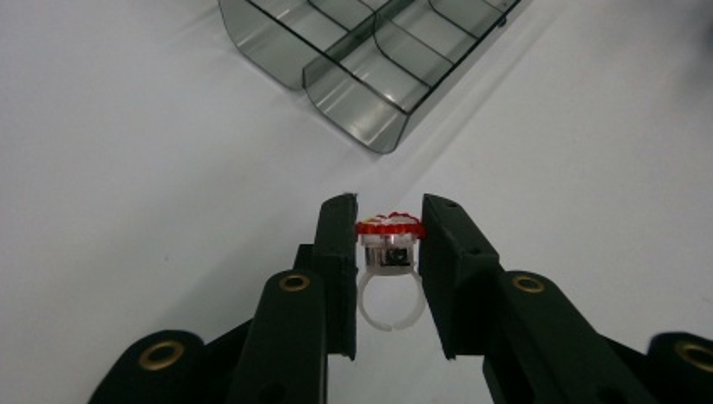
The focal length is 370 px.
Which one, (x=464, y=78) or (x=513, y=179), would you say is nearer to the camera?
(x=513, y=179)

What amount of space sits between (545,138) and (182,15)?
23.5 centimetres

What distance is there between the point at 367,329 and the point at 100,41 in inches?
8.56

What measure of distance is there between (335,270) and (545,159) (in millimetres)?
188

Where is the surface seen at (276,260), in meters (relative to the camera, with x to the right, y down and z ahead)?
(-0.038, 0.027, 0.174)

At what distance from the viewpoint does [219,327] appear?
0.524 ft

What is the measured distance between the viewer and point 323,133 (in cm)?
20.4

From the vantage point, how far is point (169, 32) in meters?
0.216

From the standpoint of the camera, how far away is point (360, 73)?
0.728 ft

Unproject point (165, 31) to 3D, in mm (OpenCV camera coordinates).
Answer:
(-114, -102, 216)

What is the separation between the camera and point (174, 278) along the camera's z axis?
165 millimetres

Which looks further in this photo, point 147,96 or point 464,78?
point 464,78

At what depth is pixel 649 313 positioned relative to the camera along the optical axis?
189 millimetres

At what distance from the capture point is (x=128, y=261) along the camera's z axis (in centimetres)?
16.5

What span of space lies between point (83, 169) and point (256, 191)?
84mm

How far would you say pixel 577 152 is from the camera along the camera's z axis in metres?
0.223

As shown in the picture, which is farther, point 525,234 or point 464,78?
point 464,78

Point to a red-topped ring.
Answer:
[387,270]
